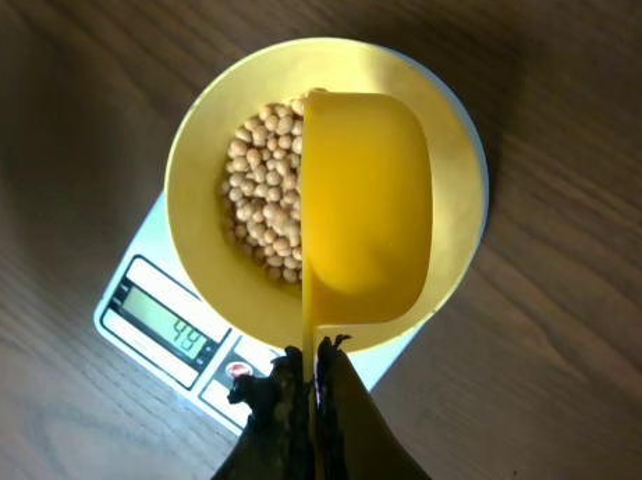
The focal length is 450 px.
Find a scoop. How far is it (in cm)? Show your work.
Position in the image: (365, 159)
Edge pixels: (365, 93), (368, 322)
Size in the image = √((368 − 365)² + (322 − 93)²) = 229 px
Actual size ≈ 5.7 cm
Depth = focal length × actual size ÷ size in the image = 450 × 5.7 ÷ 229 = 11.2 cm
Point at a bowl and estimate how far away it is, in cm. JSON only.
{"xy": [340, 64], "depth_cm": 16.8}
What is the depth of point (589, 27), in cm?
21.9
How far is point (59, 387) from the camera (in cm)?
29.1
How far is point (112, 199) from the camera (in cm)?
26.8
